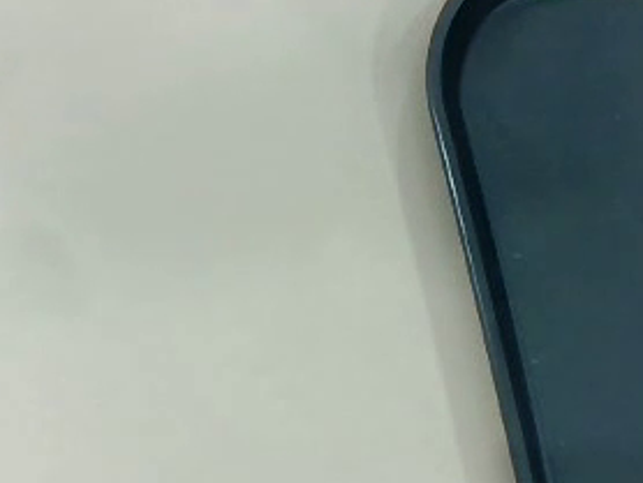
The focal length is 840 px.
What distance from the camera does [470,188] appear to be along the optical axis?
0.274 metres

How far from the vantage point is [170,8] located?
27.8cm

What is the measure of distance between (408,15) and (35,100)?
0.132m

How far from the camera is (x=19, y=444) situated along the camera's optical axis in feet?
0.814

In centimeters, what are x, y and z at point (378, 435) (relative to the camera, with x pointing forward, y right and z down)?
(26.2, 1.8, 6.2)

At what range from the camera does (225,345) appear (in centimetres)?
26.1

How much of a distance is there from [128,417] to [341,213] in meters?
0.095

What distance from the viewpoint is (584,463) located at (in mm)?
265

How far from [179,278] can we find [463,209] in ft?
0.307

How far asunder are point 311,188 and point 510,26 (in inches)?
3.71

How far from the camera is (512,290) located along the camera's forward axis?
10.70 inches

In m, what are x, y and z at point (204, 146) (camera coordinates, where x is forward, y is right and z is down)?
(0.271, -0.038, -0.031)

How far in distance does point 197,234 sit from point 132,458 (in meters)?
0.074

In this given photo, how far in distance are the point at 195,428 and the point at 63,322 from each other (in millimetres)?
54

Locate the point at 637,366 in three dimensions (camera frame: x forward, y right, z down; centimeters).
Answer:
(27.3, 11.0, 4.3)

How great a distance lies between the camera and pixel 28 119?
0.266 metres

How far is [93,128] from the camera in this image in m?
0.268

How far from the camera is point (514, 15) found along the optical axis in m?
0.289
